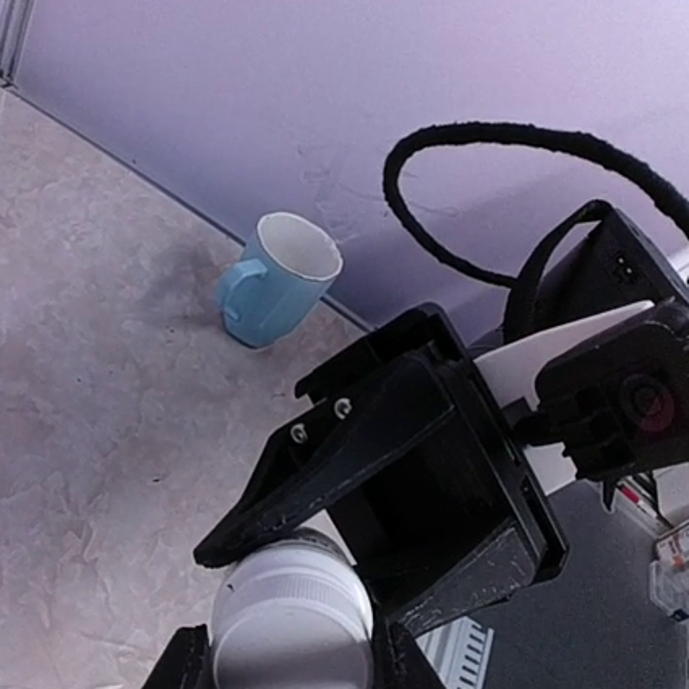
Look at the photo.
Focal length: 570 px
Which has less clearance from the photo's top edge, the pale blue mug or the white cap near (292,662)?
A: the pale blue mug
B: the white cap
A: the pale blue mug
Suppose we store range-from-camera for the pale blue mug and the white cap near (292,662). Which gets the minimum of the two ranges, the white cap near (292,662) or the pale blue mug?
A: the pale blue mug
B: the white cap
B: the white cap
